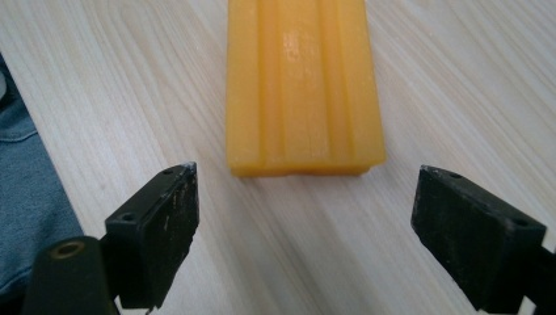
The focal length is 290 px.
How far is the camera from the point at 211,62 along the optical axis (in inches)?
6.64

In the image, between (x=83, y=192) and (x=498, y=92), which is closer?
(x=83, y=192)

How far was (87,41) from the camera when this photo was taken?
0.550 ft

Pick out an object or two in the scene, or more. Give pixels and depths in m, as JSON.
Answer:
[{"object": "orange ribbed block", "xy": [303, 85], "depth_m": 0.134}]

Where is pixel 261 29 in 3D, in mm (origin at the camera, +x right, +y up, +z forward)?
(-8, 63, 141)

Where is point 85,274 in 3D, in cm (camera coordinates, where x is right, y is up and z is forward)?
(-3.6, -2.2, 5.3)

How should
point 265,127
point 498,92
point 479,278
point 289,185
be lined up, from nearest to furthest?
point 479,278 → point 265,127 → point 289,185 → point 498,92

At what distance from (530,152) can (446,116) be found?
54 mm

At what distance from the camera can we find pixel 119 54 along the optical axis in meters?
0.167

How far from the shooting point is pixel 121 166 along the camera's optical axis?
151 millimetres

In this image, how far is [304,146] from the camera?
12.7 cm

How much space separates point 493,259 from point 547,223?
0.139 metres

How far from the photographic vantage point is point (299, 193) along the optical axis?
153 millimetres

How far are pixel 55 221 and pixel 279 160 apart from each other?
197mm

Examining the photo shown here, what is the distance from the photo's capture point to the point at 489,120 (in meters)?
0.171

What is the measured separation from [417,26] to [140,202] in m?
0.193

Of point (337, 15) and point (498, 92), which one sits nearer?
point (337, 15)

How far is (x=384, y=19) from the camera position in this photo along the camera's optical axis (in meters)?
0.183
